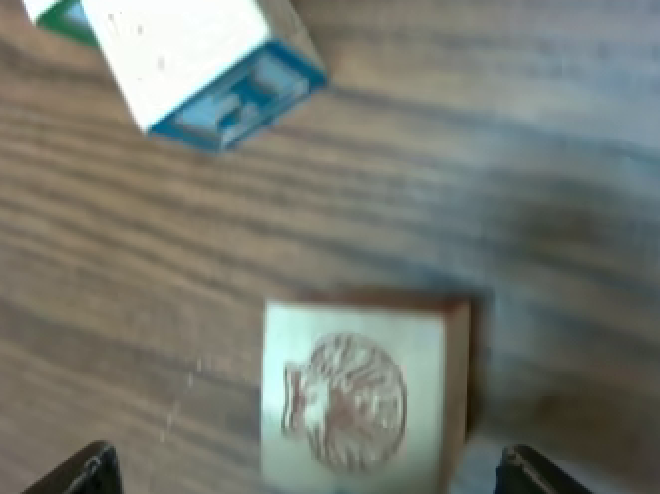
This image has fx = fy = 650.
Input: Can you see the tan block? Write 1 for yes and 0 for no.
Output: 1
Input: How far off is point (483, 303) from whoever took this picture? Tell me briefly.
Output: Maybe 12 centimetres.
